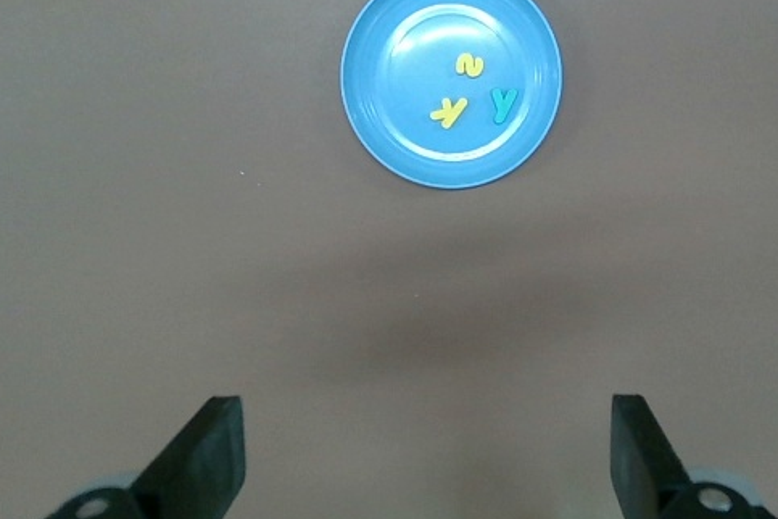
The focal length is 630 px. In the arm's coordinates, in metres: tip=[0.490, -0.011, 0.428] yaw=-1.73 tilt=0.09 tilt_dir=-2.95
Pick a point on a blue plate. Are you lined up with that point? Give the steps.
Blue plate: at (451, 57)
Going straight down, the gripper lands at: (442, 160)
Error right in the image ≈ 0.010 m
Error up in the image ≈ 0.095 m
Image right, in the arm's axes = (cos(yaw), sin(yaw)) = (cos(-1.73), sin(-1.73)) = (-0.159, -0.987)
Image up, in the arm's axes = (-sin(yaw), cos(yaw)) = (0.987, -0.159)
Move = error right × image right + error up × image up = 0.010 × (-0.159, -0.987) + 0.095 × (0.987, -0.159) = (0.092, -0.025) m
Goal = tip + move = (0.490, -0.011) + (0.092, -0.025) = (0.582, -0.036) m
Length of the move = √(0.092² + (-0.025)²) = 0.095 m
Lined up (within 0.02 m)? 0.095 ≥ 0.02, so no
